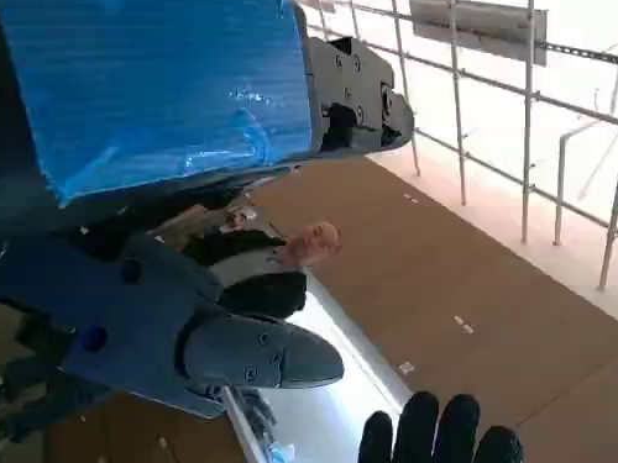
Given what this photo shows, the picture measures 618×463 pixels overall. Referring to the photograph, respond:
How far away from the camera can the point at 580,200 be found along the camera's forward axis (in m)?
2.805

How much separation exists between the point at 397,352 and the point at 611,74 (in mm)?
1700

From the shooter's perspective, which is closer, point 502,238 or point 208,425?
point 208,425

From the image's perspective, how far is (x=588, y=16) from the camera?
227.9 cm

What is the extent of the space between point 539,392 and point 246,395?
4.369 ft

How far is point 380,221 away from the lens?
9.481 feet

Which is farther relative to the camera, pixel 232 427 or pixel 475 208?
pixel 475 208

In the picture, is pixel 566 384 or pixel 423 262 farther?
pixel 423 262

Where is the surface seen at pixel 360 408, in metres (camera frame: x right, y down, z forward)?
(0.241, 0.829, 2.237)

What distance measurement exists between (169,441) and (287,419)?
0.543 meters

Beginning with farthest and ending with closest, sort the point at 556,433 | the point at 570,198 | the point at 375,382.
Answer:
the point at 570,198
the point at 375,382
the point at 556,433

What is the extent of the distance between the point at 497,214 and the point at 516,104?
2.281 feet

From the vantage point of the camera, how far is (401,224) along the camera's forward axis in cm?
282.3

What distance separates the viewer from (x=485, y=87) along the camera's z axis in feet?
10.177

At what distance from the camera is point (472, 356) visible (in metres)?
1.985

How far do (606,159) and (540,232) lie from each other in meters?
0.555

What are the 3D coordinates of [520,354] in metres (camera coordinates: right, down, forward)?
(0.861, 0.502, 1.923)

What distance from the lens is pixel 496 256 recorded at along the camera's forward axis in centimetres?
239.4

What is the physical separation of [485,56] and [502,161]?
68.7 cm

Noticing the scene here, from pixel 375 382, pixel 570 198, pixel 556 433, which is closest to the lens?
pixel 556 433

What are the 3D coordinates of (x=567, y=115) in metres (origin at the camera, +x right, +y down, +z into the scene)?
(1.440, -0.646, 2.666)

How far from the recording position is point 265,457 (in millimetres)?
2053

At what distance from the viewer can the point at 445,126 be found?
3596 mm
